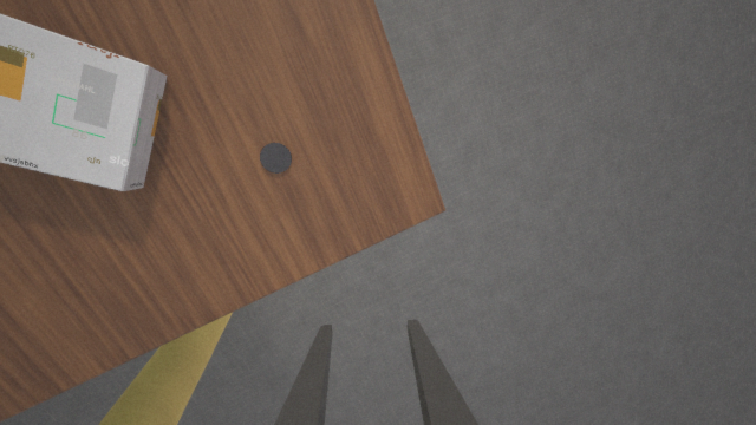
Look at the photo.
Which do the jaws come closer to, pixel 277,168 or the box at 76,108?

Pixel 277,168

For alignment with the coin, how much vertical motion in the tool frame does the gripper need? In millimeters, please. No need to be exact.

65 millimeters up

Tell the distance of the fingers tips to pixel 24,40. In millimeters, please. No need to be exact.

218 millimeters

In your own frame, how far and which ways do you need to move to touch pixel 13,28? In millimeters, please. No need to be exact.

166 millimeters to the left / 135 millimeters up / 64 millimeters forward

